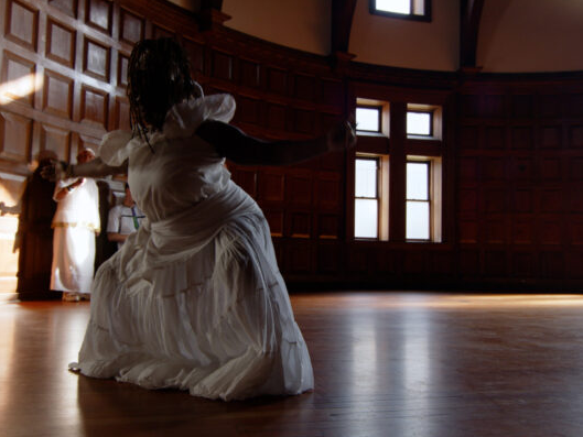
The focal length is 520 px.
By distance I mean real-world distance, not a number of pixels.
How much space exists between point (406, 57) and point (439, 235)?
11.0 feet

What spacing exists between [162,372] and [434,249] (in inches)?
324

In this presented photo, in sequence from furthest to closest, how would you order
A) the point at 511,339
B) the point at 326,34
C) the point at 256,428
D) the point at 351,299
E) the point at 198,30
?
the point at 326,34
the point at 198,30
the point at 351,299
the point at 511,339
the point at 256,428

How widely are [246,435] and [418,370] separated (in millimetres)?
1112

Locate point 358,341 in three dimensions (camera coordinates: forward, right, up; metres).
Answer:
(3.01, 0.39, -0.71)

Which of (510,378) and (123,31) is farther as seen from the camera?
(123,31)

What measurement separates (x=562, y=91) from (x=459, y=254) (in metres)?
3.65

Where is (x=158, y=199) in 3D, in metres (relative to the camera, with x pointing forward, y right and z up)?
(1.81, -0.46, 0.06)

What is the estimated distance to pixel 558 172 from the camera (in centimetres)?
963

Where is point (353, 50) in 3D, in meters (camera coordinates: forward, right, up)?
(9.38, 1.11, 3.02)

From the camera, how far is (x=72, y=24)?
5701 mm

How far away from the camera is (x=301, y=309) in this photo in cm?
497

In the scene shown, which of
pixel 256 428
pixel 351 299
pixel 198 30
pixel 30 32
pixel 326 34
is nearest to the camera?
pixel 256 428

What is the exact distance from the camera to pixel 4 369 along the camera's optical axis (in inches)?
82.4

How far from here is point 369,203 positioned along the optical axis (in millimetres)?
9495

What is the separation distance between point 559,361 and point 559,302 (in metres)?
4.83

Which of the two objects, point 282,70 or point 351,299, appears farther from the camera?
point 282,70

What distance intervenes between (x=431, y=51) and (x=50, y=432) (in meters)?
9.79

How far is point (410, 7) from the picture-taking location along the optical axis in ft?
32.4

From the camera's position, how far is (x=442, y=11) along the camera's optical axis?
389 inches

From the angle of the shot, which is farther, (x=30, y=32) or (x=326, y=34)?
(x=326, y=34)

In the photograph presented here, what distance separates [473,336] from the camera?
3.35 meters

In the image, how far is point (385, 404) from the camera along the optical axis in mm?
1677
